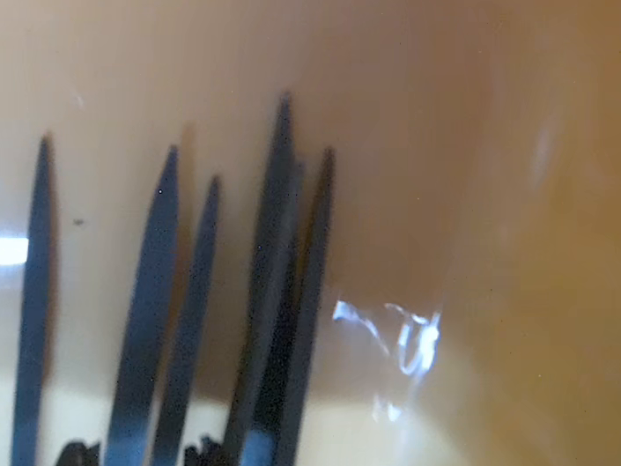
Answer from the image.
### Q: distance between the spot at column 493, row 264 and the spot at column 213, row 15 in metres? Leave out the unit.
0.061

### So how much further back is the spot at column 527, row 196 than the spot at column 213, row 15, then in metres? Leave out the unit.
0.023

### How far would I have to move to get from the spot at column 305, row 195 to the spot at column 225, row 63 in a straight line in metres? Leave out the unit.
0.024

